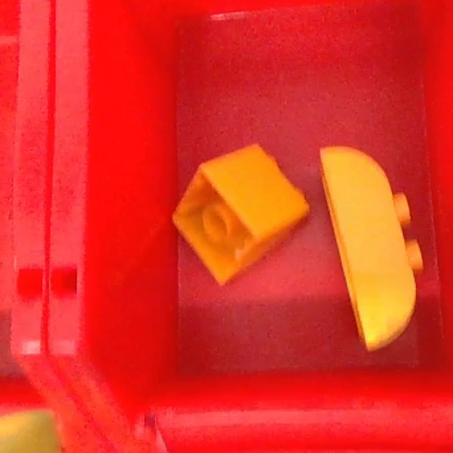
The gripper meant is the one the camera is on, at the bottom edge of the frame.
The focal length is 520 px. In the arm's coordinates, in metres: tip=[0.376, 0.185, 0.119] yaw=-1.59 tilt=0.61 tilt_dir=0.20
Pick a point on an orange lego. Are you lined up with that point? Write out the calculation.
Orange lego: pixel (240, 204)
Going straight down, the gripper lands at: (299, 393)
Gap right in the picture ~ -0.020 m
Gap up in the picture ~ 0.060 m
Picture right, in the arm's axes = (cos(yaw), sin(yaw)) = (cos(-1.59), sin(-1.59)) = (-0.019, -1.000)
Picture up, in the arm's axes = (-sin(yaw), cos(yaw)) = (1.000, -0.019)
Move = gap right * picture right + gap up * picture up = -0.020 * (-0.019, -1.000) + 0.060 * (1.000, -0.019) = (0.060, 0.019) m
Target = tip + move = (0.376, 0.185) + (0.060, 0.019) = (0.436, 0.204) m
Length of the move = sqrt(0.060**2 + 0.019**2) = 0.063 m
Lined up (within 0.02 m)? 0.063 >= 0.02, so no
